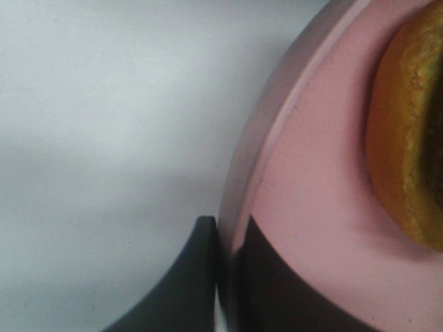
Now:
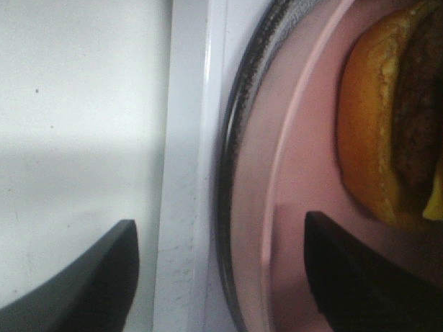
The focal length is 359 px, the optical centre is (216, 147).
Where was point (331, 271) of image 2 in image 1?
on the gripper
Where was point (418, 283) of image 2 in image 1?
on the gripper
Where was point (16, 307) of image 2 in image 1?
on the gripper
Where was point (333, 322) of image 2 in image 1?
on the gripper
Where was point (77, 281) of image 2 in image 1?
on the gripper
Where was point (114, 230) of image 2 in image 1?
on the gripper
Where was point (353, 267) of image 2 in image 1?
on the gripper
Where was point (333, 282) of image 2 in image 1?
on the gripper
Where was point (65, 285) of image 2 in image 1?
on the gripper
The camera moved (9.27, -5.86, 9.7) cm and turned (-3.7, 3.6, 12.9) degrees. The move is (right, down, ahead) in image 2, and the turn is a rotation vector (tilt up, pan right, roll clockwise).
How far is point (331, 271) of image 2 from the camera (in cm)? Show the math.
In image 1: it moves with the camera, so can't triangulate
Depth ≈ 9.8 cm
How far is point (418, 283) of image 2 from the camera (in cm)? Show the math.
In image 1: it moves with the camera, so can't triangulate
Depth ≈ 8.2 cm
